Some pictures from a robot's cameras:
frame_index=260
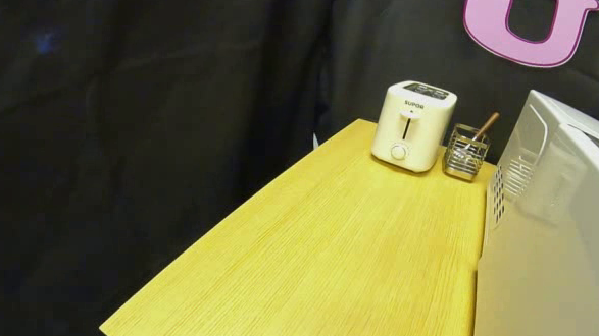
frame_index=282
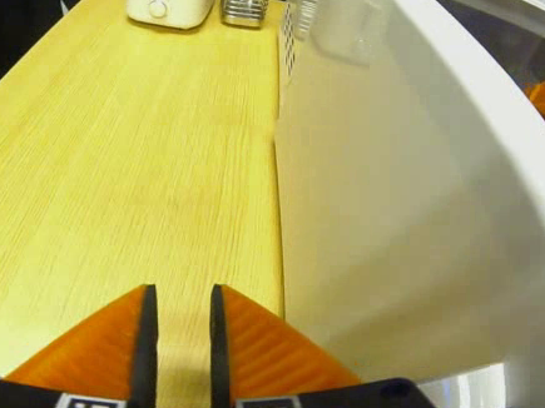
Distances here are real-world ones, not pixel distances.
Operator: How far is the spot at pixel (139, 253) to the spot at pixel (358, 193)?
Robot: 7.3 inches.
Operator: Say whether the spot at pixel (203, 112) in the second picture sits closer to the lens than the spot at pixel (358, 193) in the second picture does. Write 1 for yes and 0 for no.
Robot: 0
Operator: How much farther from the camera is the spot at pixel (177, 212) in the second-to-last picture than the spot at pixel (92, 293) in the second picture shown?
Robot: 10.3 inches.
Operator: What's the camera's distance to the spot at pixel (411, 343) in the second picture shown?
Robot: 5.7 inches.
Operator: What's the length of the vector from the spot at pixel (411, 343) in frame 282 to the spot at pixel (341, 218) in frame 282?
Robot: 4.2 inches.
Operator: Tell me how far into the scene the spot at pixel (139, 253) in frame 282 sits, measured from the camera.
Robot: 12.2 inches.
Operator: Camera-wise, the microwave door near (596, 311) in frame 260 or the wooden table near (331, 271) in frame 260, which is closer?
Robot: The microwave door.
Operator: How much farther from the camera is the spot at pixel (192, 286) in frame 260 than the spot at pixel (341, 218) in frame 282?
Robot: 3.3 inches.
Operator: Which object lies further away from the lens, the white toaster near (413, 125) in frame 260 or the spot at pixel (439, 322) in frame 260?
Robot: The white toaster near (413, 125) in frame 260.
